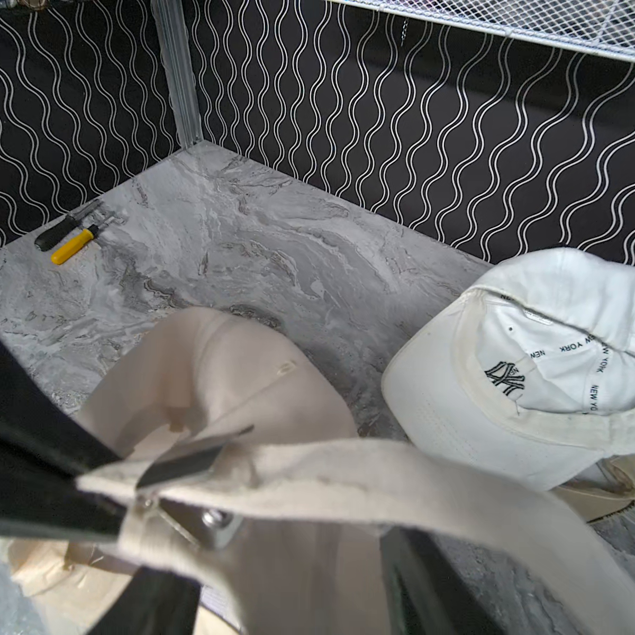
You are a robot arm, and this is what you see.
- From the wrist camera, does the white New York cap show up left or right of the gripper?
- Right, that's it.
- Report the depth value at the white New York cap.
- It's 35.0 centimetres away.
